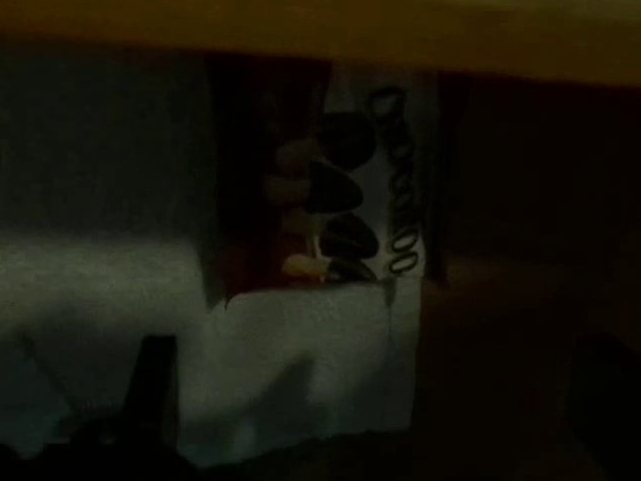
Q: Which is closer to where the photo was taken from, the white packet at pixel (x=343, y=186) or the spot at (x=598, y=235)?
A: The white packet at pixel (x=343, y=186)
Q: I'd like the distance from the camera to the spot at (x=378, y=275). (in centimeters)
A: 25.5 centimeters
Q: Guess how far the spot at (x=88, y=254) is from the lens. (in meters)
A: 0.248 meters
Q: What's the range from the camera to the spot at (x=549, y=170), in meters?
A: 0.285 meters
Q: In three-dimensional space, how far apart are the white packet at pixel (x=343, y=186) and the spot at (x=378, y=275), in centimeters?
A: 3.7 centimeters
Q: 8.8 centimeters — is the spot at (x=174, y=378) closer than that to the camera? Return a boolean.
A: False
